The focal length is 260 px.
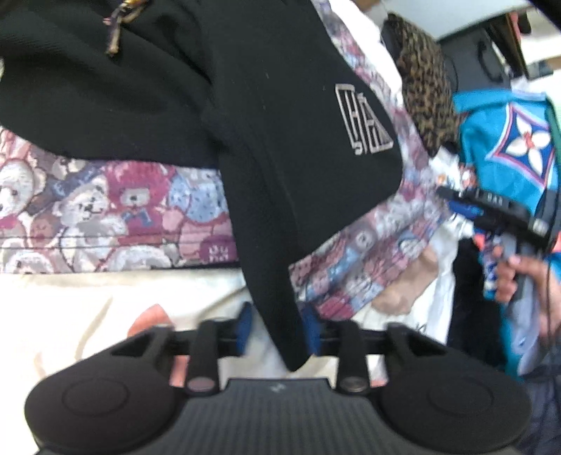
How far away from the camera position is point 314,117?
0.647ft

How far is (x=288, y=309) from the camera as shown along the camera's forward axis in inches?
6.45

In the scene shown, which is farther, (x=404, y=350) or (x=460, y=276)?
(x=460, y=276)

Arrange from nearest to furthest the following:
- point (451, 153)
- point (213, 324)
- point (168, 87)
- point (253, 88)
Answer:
point (213, 324) < point (168, 87) < point (253, 88) < point (451, 153)

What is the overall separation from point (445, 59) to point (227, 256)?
0.942 meters

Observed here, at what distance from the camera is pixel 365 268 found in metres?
0.220

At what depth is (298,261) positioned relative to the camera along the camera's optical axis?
0.586 feet

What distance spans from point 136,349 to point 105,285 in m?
0.059

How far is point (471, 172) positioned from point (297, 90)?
0.544 meters

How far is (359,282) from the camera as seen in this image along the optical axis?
8.37 inches

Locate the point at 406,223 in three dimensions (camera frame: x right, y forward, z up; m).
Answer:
(0.147, 0.268, 0.025)

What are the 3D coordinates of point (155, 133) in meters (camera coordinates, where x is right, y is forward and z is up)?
(-0.074, 0.132, 0.068)

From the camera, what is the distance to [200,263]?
0.473 feet

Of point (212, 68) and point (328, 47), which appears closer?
point (212, 68)

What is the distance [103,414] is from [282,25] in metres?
0.312

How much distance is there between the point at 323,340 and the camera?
9.4cm

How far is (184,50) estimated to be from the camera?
142 millimetres

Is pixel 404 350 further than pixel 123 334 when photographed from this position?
No

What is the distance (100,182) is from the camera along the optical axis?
116 mm

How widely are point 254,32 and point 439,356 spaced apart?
0.853ft

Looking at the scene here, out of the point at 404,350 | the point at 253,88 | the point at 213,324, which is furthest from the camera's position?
the point at 253,88

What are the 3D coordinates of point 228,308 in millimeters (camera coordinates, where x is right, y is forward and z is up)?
(-31, 154, -39)

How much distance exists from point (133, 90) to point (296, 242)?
0.503 feet
